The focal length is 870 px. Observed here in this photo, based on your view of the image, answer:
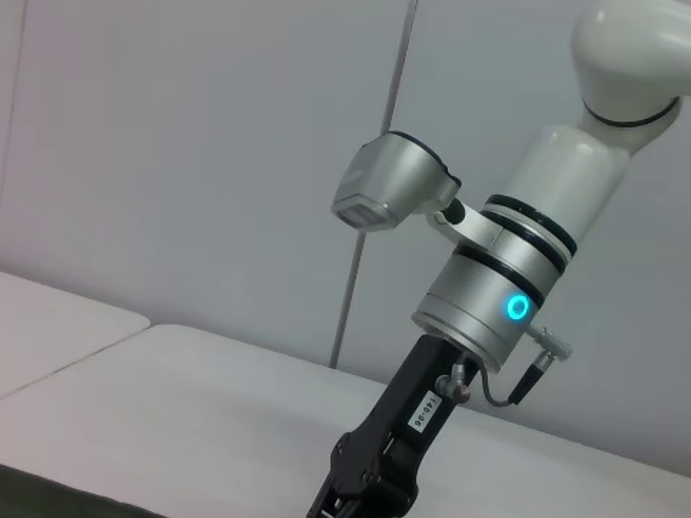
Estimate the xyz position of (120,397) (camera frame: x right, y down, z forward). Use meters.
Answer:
(-0.169, 0.104, 0.669)

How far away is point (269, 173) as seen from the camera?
804 mm

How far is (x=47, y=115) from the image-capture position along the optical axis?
2.762ft

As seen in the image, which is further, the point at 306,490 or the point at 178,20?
the point at 178,20

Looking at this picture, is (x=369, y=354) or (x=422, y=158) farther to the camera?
(x=369, y=354)

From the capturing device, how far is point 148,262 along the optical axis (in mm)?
851

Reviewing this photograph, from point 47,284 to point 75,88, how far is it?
0.647 feet

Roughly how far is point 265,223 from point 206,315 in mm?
111

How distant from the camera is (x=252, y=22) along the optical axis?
2.561ft

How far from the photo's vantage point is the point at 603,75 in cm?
44.0

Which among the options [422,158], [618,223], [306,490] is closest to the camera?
[422,158]

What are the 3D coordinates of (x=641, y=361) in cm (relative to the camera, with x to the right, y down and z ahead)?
(25.9, 9.0, 76.1)

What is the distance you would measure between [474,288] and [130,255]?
485 mm

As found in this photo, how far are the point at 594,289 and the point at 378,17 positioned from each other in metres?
0.303

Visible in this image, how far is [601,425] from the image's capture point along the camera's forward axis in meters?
0.778

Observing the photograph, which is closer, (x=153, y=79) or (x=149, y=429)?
(x=149, y=429)

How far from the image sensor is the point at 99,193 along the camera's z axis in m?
0.848

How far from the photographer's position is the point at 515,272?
0.453 metres

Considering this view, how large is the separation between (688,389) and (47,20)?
669mm

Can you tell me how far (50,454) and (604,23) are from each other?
1.380 feet

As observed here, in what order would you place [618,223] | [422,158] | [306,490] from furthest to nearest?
[618,223]
[306,490]
[422,158]

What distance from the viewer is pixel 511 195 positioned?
0.473 m

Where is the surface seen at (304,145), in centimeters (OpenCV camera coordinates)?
(-3.8, -10.4, 79.1)
